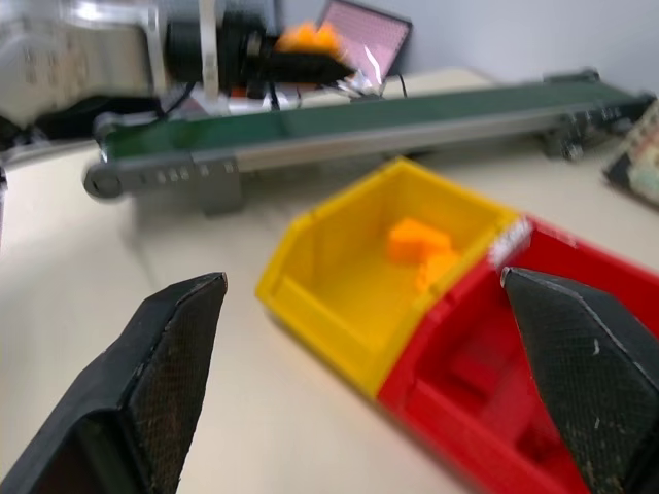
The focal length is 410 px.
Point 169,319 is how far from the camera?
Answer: roughly 7.2 centimeters
